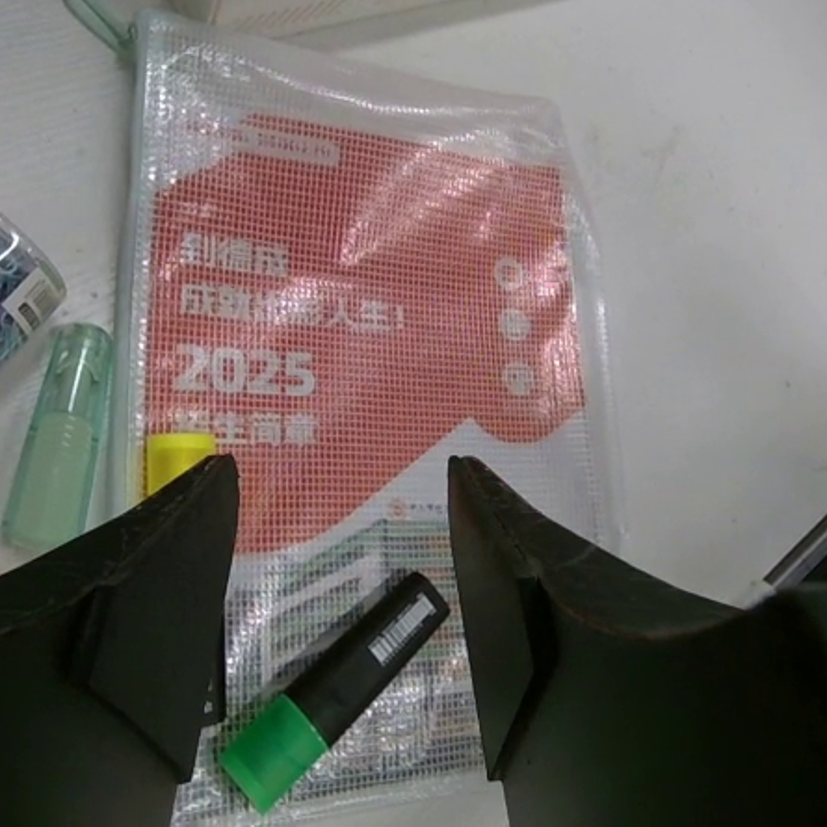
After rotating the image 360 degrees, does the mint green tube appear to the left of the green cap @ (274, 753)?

Yes.

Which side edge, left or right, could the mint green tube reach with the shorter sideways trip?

Left.

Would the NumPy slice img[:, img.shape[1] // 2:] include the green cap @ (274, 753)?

No.

